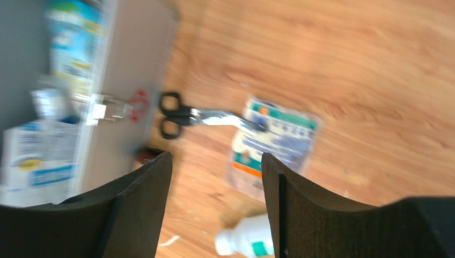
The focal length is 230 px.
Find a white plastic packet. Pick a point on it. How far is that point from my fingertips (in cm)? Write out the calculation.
Where the fingertips would meet: at (216, 158), depth ~ 14.9 cm
White plastic packet: at (286, 140), depth ~ 26.9 cm
Forward = object depth - fingertip depth = 26.9 - 14.9 = 12.0 cm
Right of the fingertips ~ 7.7 cm
Down from the fingertips ~ -0.5 cm
Distance = sqrt(forward**2 + right**2 + down**2) = sqrt(12.0**2 + 7.7**2 + (-0.5)**2) = 14.3 cm
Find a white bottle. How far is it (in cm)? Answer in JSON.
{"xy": [247, 239], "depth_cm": 26.1}
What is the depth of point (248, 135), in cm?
28.3
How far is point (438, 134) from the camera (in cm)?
25.1
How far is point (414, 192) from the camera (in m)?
0.261
